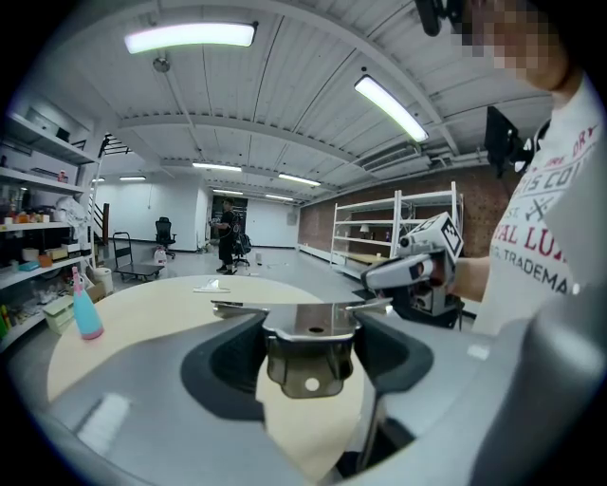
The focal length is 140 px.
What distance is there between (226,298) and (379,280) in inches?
24.41

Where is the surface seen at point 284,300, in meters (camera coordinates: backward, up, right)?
(-0.623, -0.261, -0.095)

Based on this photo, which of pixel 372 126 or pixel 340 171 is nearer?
pixel 372 126

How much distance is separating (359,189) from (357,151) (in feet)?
4.328

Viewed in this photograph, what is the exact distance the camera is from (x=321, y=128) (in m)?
2.021

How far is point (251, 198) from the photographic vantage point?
14.749 feet

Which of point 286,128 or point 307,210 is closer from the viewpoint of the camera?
point 286,128

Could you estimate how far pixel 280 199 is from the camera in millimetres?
4735

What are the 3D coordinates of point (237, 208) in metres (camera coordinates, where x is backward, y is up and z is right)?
(-4.506, 1.183, -2.270)

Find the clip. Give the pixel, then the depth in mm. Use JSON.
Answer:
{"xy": [308, 356], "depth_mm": 85}

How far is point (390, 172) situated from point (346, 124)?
1.519 metres

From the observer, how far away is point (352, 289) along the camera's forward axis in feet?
8.628

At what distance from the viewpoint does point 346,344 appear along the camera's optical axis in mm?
84

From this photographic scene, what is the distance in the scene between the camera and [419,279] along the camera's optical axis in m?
0.173

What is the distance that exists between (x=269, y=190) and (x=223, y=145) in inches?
90.79

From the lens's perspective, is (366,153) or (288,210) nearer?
(366,153)

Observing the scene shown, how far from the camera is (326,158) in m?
2.862

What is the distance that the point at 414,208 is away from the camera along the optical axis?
2507mm
